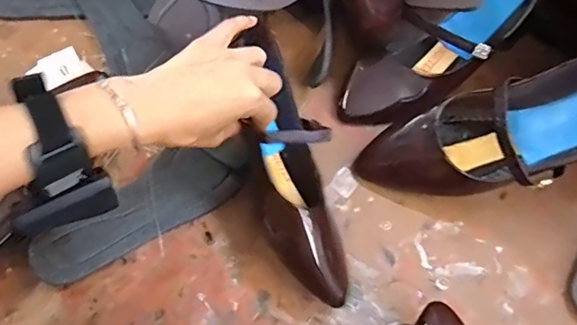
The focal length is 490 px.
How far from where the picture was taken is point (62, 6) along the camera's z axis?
0.528 m

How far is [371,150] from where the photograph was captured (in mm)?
501

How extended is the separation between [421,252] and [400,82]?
182mm

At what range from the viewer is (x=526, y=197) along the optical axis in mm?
519

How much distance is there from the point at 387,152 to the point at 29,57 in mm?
395

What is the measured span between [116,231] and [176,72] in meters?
0.172

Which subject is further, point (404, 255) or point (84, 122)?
point (404, 255)

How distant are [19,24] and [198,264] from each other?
0.341 metres

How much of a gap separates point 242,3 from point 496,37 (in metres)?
0.277

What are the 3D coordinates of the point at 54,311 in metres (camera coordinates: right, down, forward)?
(-0.200, 0.126, 0.409)

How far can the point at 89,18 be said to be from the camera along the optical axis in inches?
20.82

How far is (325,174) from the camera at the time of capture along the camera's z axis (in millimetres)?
495

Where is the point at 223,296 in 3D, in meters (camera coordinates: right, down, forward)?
(-0.059, 0.116, 0.437)

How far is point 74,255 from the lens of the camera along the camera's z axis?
0.416m

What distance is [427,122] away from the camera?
18.92 inches

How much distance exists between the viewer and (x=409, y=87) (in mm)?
543

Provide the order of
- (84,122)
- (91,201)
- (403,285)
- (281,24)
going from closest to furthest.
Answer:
(84,122) → (91,201) → (403,285) → (281,24)

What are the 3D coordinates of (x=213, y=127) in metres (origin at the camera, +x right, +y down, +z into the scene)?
(-0.056, -0.026, 0.355)

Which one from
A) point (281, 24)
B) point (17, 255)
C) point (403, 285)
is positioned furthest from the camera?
point (281, 24)

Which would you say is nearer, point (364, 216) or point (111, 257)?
point (111, 257)

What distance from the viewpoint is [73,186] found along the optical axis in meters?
0.325

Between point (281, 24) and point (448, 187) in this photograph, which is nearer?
point (448, 187)

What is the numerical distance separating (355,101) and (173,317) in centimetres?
28.5
